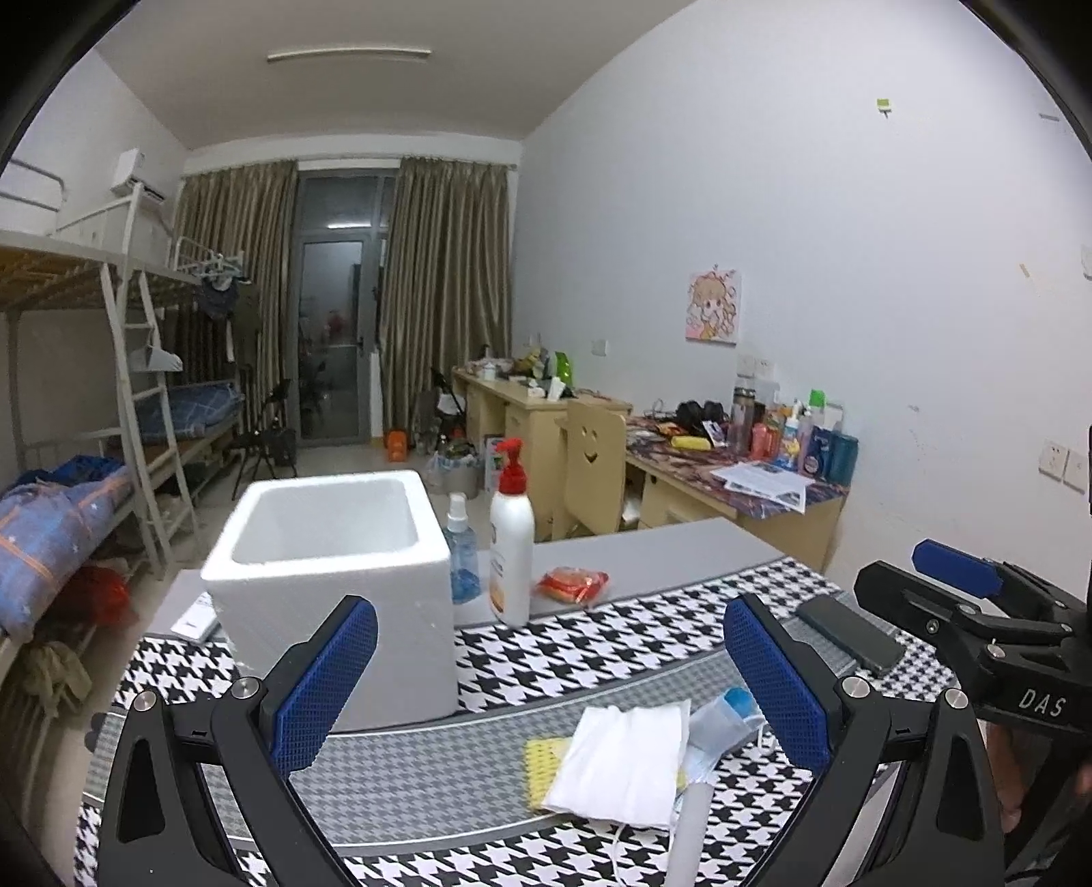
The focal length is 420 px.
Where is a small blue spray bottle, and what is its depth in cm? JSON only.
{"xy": [461, 553], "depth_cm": 45.2}
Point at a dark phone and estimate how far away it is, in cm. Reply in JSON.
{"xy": [850, 632], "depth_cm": 39.3}
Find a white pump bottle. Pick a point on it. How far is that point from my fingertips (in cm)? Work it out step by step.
Where the fingertips would meet: pixel (548, 584), depth ≈ 13.1 cm
White pump bottle: pixel (510, 540), depth ≈ 40.0 cm
Ahead = object depth − fingertip depth = 40.0 − 13.1 = 26.9 cm
Right of the fingertips ≈ -3.7 cm
Down from the fingertips ≈ 2.8 cm
Straight-line distance = √(ahead² + right² + down²) = √(26.9² + (-3.7)² + 2.8²) = 27.3 cm
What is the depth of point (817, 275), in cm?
105.2
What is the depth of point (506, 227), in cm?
344.5
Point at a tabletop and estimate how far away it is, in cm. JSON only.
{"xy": [655, 546], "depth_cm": 63.3}
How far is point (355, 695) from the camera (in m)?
0.258
